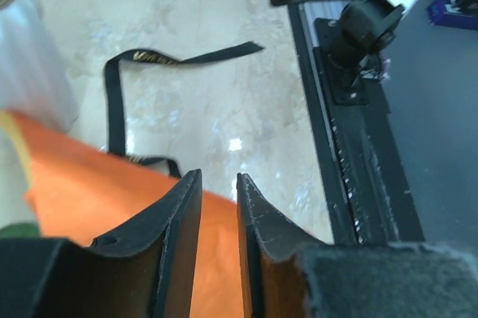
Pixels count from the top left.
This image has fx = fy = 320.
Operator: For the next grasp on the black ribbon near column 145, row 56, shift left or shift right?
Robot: Confirmed: left.
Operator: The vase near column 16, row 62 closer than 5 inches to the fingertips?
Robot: no
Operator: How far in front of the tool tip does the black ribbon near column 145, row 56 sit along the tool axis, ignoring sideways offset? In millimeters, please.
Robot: Looks like 322 millimeters.
